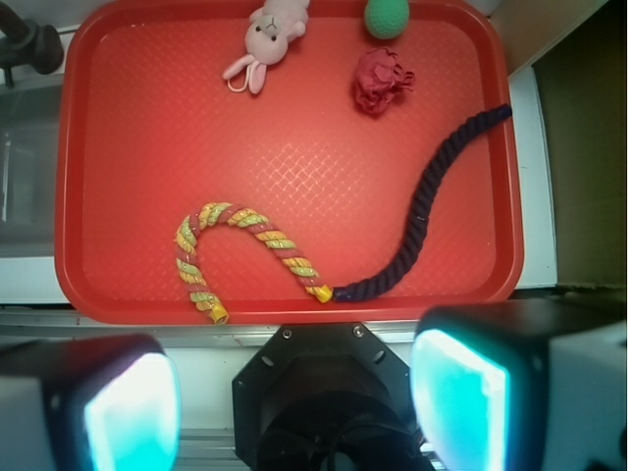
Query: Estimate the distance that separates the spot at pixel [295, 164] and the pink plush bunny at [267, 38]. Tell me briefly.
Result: I get 0.106 m.
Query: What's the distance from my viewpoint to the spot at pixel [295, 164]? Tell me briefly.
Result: About 0.282 m from the camera.
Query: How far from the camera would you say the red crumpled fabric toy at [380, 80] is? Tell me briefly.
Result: 0.246 m from the camera.
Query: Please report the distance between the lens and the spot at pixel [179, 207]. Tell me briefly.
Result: Close to 0.277 m.
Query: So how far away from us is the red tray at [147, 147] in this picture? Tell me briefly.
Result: Close to 0.279 m.
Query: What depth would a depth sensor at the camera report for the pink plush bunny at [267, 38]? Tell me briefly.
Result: That's 0.261 m.
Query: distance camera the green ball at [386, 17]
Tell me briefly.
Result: It's 0.265 m away.
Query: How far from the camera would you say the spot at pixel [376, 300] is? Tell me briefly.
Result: Maybe 0.274 m.
